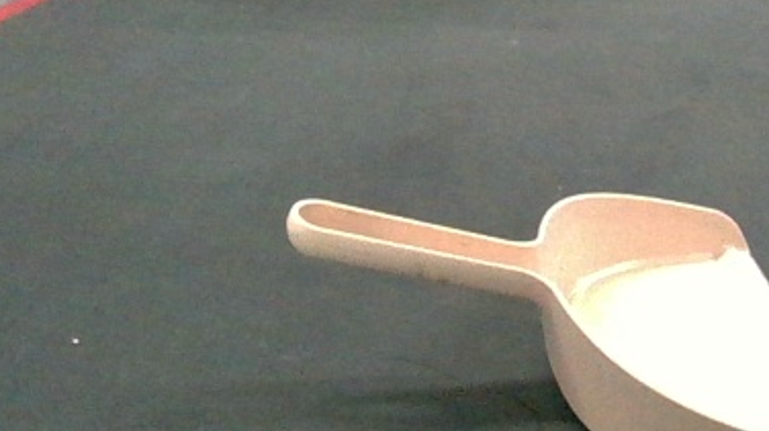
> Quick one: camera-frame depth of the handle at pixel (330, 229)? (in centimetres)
About 36.3 cm.
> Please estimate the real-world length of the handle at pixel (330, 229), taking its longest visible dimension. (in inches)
About 4.6 in.
